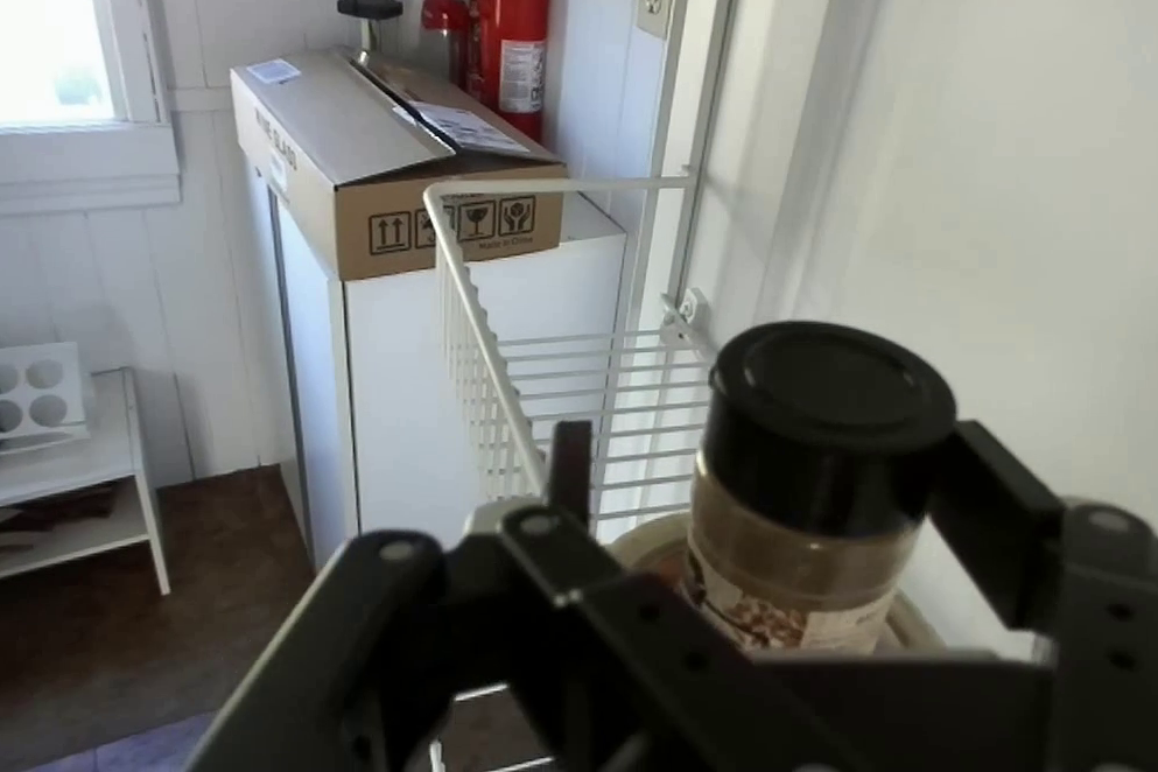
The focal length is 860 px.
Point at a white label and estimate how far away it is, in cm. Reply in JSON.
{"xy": [519, 91], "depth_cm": 123.5}
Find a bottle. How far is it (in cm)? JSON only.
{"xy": [830, 406], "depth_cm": 14.7}
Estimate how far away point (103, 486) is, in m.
1.400
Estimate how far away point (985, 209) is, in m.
0.249
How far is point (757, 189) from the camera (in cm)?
34.0
